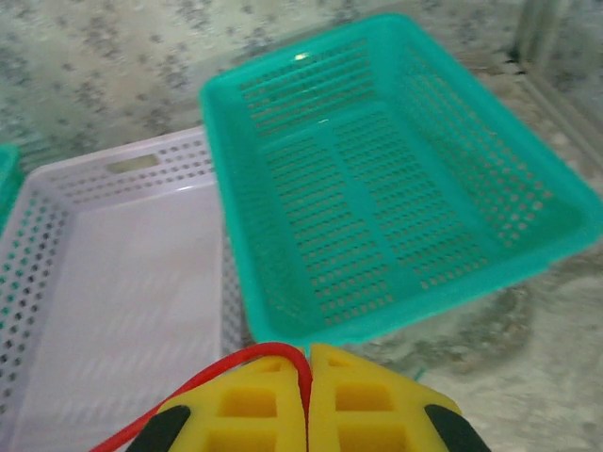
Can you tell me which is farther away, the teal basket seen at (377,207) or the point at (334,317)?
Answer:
teal basket seen at (377,207)
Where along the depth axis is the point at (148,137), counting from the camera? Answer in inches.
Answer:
21.6
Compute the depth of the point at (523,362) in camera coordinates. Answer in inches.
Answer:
11.9
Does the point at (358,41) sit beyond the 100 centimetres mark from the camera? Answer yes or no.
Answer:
No.
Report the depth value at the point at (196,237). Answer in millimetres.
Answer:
440
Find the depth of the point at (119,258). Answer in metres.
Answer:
0.447
